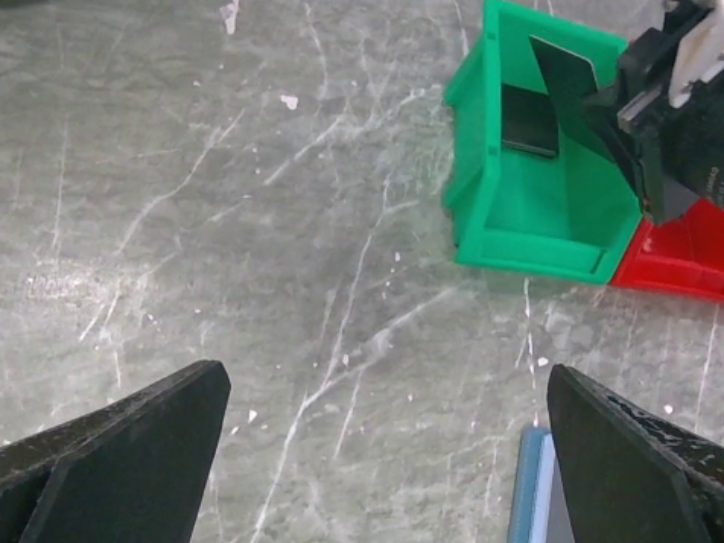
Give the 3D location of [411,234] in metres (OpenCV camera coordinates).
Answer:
(0.036, -0.026, 0.426)

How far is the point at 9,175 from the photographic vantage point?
371 mm

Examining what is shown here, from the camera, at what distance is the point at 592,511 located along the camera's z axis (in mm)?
115

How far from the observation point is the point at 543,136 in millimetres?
475

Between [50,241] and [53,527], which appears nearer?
[53,527]

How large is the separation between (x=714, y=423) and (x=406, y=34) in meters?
0.394

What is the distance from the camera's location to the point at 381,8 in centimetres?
48.8

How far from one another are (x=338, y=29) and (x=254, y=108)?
0.101 metres

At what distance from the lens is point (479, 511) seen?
1.218 feet

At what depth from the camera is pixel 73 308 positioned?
0.354 meters

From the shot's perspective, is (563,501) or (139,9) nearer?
(563,501)

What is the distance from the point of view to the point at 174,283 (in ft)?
1.224

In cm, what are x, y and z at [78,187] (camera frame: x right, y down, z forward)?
(-17.2, -5.0, 37.8)

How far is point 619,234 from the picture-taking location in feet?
1.318

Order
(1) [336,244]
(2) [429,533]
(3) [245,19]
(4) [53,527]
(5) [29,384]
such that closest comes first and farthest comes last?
1. (4) [53,527]
2. (5) [29,384]
3. (2) [429,533]
4. (1) [336,244]
5. (3) [245,19]

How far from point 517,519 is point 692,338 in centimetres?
21.9

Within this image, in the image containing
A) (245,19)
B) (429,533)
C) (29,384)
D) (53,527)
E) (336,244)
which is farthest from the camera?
(245,19)

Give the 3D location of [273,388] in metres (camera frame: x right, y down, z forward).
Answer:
(-0.054, 0.072, 0.366)

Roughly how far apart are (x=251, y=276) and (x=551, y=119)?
0.275 metres

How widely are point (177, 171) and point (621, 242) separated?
11.92 inches

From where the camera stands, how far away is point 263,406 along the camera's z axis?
1.185 ft

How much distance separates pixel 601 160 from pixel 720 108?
203 millimetres

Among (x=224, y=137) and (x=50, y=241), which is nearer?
(x=50, y=241)
